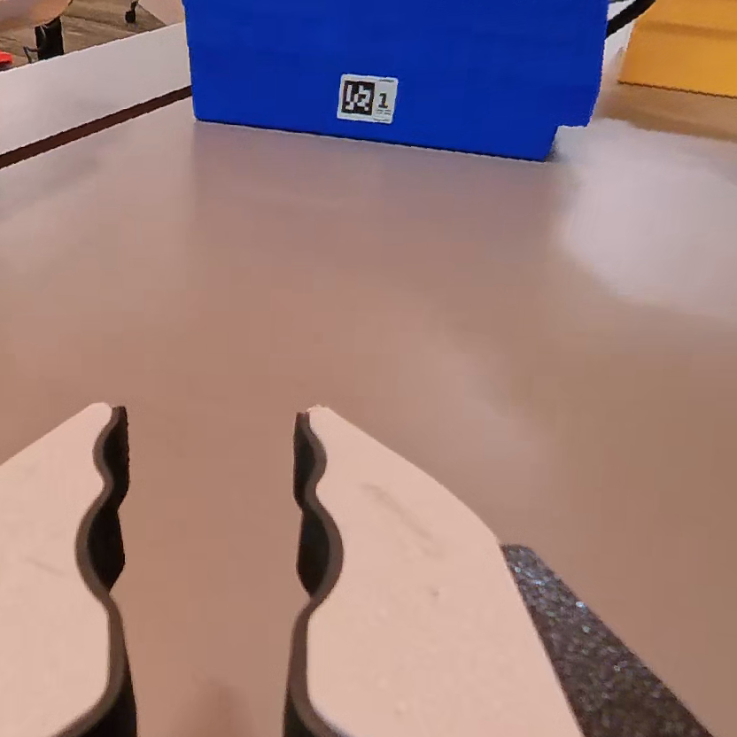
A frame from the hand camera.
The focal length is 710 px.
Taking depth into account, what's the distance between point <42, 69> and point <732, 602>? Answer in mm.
Just about 682 millimeters.
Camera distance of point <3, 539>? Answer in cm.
The camera is 8.2 centimeters from point <3, 539>.
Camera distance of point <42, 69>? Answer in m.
Around 0.657 meters.
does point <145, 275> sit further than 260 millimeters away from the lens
Yes.
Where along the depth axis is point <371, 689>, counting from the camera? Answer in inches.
Close to 2.8 inches.
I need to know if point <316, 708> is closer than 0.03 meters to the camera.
No.
